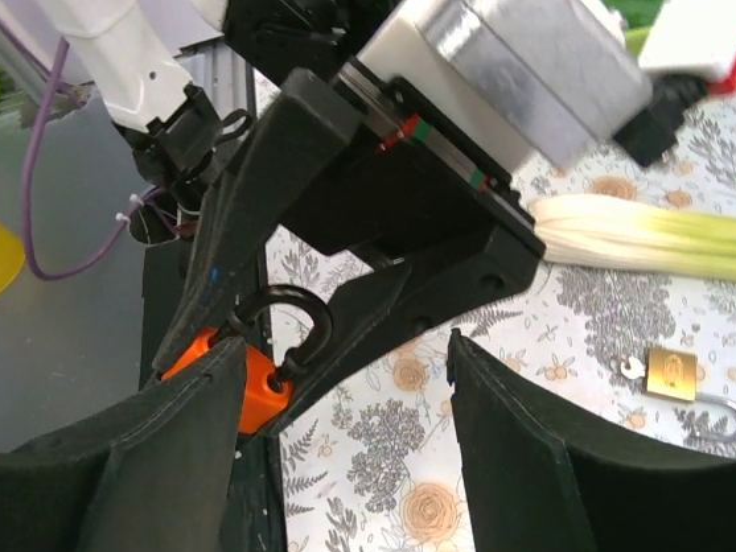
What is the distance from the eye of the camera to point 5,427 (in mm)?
476

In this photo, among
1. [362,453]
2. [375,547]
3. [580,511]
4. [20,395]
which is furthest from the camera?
[20,395]

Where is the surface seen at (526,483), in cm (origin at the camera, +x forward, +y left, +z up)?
(8.3, -2.5, -3.3)

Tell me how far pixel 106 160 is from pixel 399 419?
20.11 inches

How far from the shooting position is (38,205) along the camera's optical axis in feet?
2.086

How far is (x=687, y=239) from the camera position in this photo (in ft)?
1.351

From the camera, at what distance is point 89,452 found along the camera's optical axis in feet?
0.213

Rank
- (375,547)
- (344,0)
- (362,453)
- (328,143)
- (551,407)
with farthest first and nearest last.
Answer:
(362,453) > (375,547) > (344,0) > (328,143) > (551,407)

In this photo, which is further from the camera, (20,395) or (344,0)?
(20,395)

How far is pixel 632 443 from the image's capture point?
76mm

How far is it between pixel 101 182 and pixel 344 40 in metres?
0.526

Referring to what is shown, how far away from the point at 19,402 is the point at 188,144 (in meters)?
0.300

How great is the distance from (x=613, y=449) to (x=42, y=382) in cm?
55.7

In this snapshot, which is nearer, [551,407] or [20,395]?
[551,407]

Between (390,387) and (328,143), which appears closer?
(328,143)

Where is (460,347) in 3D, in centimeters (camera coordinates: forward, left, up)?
(13.8, -2.4, -1.9)

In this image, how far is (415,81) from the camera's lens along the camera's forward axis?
14.5 cm

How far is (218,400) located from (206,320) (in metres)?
0.068

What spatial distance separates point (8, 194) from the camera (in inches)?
25.91

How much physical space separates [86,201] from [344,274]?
35.9cm

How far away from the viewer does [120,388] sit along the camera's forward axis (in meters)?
0.474

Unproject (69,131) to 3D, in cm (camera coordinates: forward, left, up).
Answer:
(70.6, 41.6, 20.2)

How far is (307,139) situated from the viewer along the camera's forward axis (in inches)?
5.48
